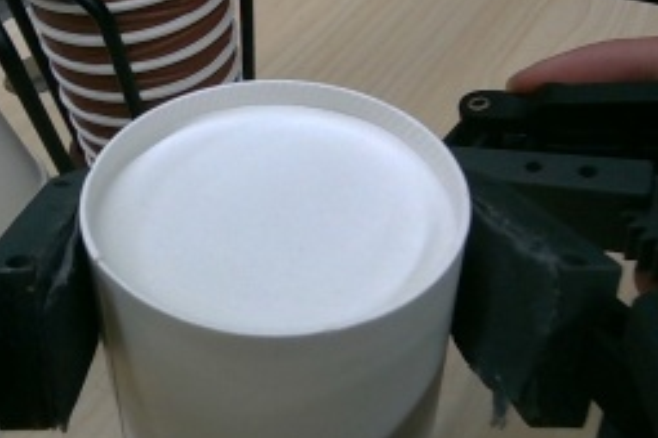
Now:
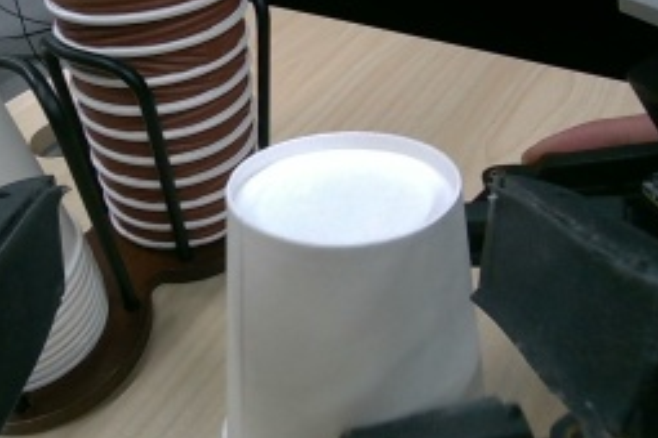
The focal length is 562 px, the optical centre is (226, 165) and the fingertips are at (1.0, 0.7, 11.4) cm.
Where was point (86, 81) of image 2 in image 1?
[46, 9]
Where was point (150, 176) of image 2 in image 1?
[122, 114]
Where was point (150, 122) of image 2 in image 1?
[116, 53]
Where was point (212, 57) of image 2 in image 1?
out of view
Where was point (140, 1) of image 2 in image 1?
out of view
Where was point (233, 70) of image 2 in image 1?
out of view
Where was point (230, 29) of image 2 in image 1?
out of view
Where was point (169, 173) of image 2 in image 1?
[140, 110]
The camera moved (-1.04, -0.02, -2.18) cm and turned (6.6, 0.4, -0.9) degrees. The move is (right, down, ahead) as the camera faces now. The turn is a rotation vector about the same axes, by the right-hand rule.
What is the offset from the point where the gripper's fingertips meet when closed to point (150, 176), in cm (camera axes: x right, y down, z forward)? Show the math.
Same point in image 1: (122, 114)
Lens distortion: small
Without the rotation = (122, 114) rotated by (-6.6, -0.4, 0.9) degrees = (119, 177)
Parallax in x = 119 - 150 = -31 px
Pixels from centre = 119 - 226 = -107 px
Depth = (focal length * move right - pixels from centre * move ahead) / parallax = (562 * (-1.04) - (-107) * (-2.18)) / (-31) = (-584.48 - 233.26) / (-31) = -817.74 / (-31) = 26.4 cm
Right of the camera = (x - centre x) * depth / focal length = (150 - 226) * 26.4 / 562 = -3.6 cm
Down from the camera = (y - centre y) * depth / focal length = (176 - 165) * 26.4 / 562 = 0.5 cm
Offset = (right, down, depth) - fingertips = (-3.6, 0.5, 26.4) - (1.0, 0.7, 11.4) = (-4.6, -0.2, 15.0) cm
Would the fingertips close on that exact spot? no
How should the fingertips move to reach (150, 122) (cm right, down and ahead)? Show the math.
Same point in image 1: (116, 53)
Lens distortion: small
Without the rotation = (116, 53) rotated by (-6.6, -0.4, 0.9) degrees = (115, 117)
Parallax in x = 115 - 150 = -35 px
Pixels from centre = 115 - 226 = -111 px
Depth = (focal length * move right - pixels from centre * move ahead) / parallax = (562 * (-1.04) - (-111) * (-2.18)) / (-35) = (-584.48 - 241.98) / (-35) = -826.46 / (-35) = 23.6 cm
Right of the camera = (x - centre x) * depth / focal length = (150 - 226) * 23.6 / 562 = -3.2 cm
Down from the camera = (y - centre y) * depth / focal length = (122 - 165) * 23.6 / 562 = -1.8 cm
Offset = (right, down, depth) - fingertips = (-3.2, -1.8, 23.6) - (1.0, 0.7, 11.4) = (-4.2, -2.5, 12.2) cm
Would the fingertips close on that exact spot? no
